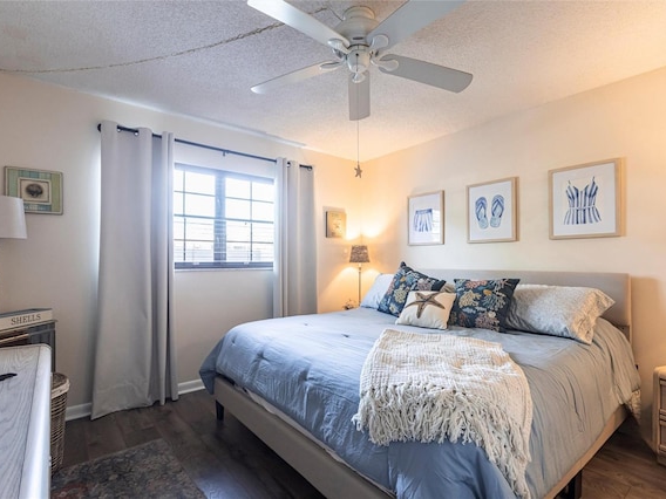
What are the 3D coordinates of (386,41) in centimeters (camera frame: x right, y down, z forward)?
(24, -95, 161)

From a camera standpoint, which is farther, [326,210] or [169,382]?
[326,210]

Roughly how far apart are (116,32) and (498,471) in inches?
106

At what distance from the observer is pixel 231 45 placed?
2083 mm

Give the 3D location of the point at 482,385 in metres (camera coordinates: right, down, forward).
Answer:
(0.54, 0.49, 1.26)

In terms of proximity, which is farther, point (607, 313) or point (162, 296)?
point (162, 296)

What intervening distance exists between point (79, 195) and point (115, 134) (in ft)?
1.76

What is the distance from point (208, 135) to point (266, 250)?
124 cm

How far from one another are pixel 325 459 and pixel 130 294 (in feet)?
6.87

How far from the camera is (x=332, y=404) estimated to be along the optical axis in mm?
1513

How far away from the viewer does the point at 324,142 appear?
3779mm

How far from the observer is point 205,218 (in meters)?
3.37

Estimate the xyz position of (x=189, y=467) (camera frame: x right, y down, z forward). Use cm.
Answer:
(-81, 123, 201)

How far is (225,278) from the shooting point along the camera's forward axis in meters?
3.42

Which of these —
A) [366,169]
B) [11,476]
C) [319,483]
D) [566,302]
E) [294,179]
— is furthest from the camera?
[366,169]

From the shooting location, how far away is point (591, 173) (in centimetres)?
253

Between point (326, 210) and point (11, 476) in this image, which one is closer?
point (11, 476)

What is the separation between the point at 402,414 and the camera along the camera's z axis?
3.96 ft

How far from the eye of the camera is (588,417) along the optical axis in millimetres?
1650

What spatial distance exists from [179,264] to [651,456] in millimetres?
3608

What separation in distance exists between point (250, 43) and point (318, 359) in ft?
5.94

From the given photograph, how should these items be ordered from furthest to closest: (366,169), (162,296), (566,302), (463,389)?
(366,169) → (162,296) → (566,302) → (463,389)

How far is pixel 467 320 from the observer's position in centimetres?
246
